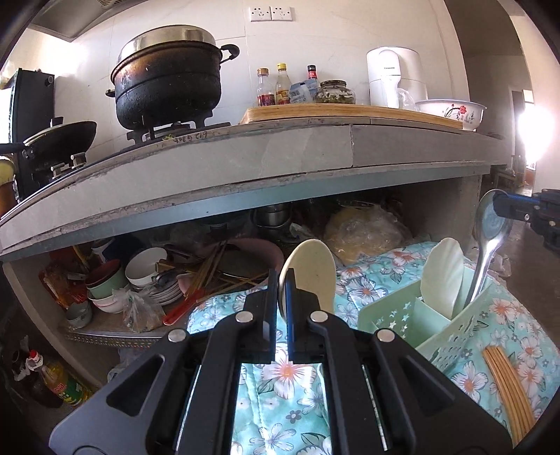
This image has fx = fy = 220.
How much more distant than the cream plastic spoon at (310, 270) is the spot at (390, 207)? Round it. About 60 centimeters.
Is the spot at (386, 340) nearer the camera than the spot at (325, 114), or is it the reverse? The spot at (386, 340), by the look of it.
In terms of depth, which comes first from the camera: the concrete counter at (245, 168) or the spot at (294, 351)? The spot at (294, 351) is the nearer one.
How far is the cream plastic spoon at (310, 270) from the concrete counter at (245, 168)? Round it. Somewhere around 15 centimeters.
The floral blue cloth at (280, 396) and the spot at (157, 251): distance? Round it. It comes to 54 centimeters.
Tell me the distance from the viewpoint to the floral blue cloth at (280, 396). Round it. It's about 19 centimeters away.
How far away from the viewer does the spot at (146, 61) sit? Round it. I'd estimate 27 centimeters.
